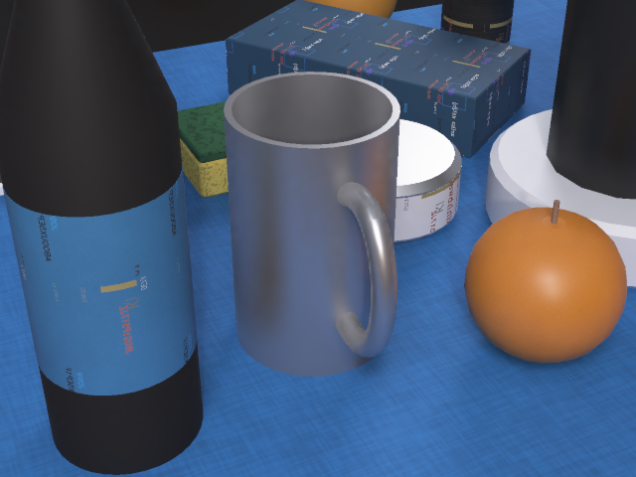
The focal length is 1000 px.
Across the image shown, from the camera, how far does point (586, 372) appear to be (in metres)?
0.431

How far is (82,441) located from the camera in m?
0.376

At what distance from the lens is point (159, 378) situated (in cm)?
36.5

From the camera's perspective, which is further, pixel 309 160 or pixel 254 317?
pixel 254 317

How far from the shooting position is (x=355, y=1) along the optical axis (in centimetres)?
70.7

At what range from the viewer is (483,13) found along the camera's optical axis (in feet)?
2.247

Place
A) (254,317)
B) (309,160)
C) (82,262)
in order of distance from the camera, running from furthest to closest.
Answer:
(254,317) → (309,160) → (82,262)

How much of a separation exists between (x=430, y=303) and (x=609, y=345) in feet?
0.275

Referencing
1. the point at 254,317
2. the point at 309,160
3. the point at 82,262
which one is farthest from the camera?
the point at 254,317

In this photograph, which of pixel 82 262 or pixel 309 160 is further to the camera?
pixel 309 160

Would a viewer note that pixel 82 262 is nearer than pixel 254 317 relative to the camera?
Yes

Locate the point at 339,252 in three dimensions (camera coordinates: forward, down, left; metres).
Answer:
(0.397, 0.006, -0.008)

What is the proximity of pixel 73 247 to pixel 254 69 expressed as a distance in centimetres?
34.2

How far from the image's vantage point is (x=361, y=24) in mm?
669

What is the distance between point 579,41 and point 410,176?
10.5 centimetres

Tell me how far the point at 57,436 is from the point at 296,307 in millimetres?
106

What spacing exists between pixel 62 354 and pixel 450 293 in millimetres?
199

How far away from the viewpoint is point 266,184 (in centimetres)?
38.3

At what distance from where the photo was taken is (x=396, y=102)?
0.403m

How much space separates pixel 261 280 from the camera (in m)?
0.410

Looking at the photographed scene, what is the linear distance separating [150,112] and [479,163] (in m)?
0.309

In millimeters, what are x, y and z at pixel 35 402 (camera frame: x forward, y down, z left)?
(416, 68, 117)

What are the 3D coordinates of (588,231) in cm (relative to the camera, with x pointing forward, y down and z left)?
(41.2, -0.3, -11.2)
